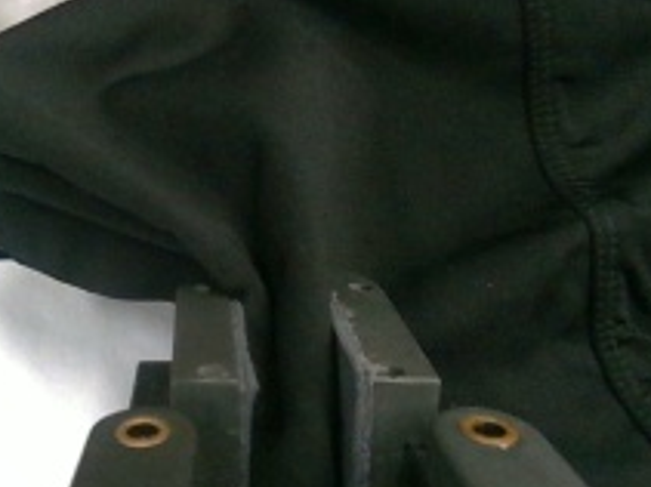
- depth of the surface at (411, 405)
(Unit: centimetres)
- Approximately 7.7 centimetres
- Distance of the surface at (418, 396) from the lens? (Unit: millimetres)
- Approximately 77 millimetres
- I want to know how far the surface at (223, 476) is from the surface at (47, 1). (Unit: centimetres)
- Approximately 18.4 centimetres
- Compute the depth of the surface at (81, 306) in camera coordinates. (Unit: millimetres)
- Approximately 153 millimetres
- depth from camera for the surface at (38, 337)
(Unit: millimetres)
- Approximately 147 millimetres
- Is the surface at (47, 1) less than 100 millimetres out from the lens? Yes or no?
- No
